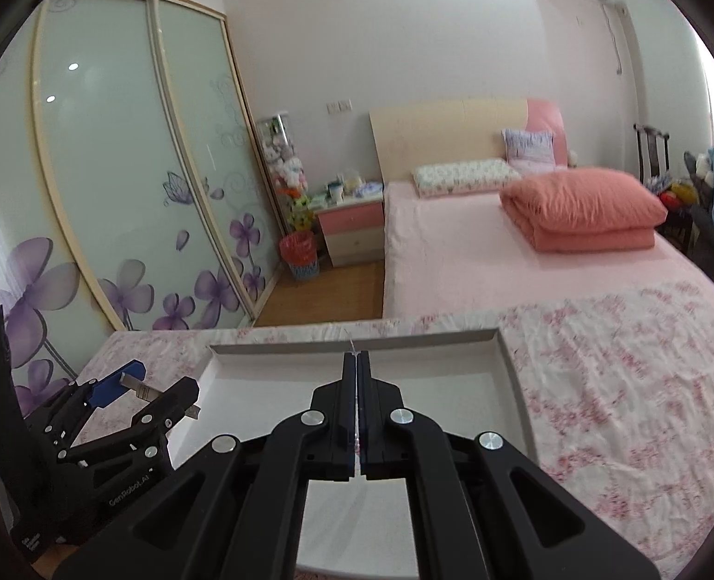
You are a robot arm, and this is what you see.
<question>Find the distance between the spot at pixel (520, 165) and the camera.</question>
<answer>Roughly 1537 mm.</answer>
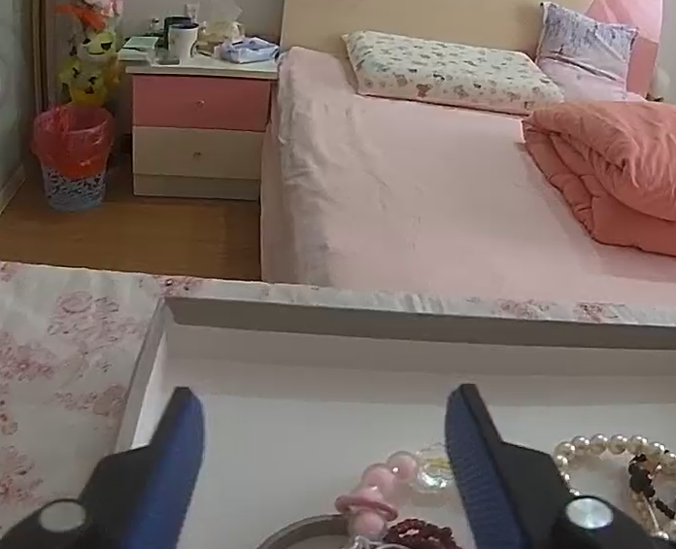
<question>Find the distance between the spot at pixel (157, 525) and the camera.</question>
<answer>Roughly 81 mm.</answer>
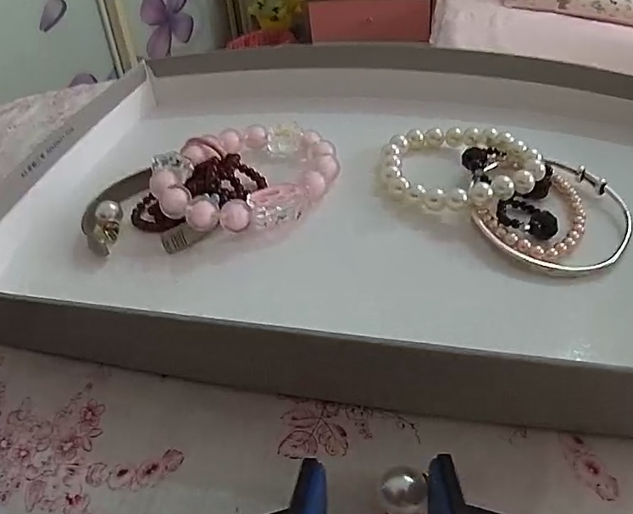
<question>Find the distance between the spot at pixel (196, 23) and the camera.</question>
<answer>Roughly 1864 mm.</answer>
